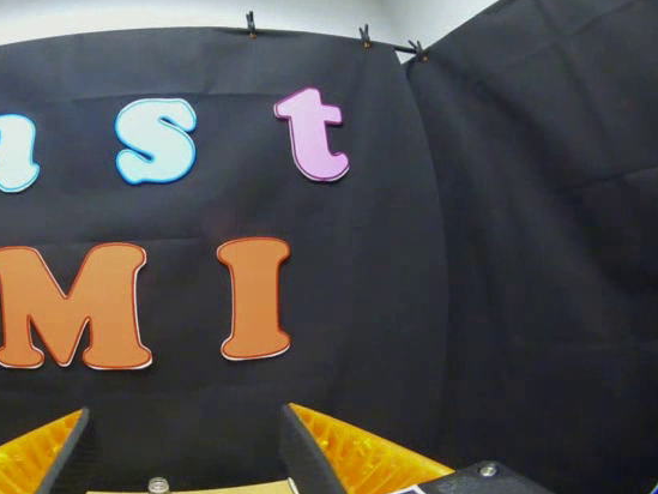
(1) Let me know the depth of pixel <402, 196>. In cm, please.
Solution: I'd say 107.9 centimeters.
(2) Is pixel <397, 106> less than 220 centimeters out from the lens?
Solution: Yep
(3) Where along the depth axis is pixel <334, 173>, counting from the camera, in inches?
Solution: It's roughly 39.0 inches from the lens.
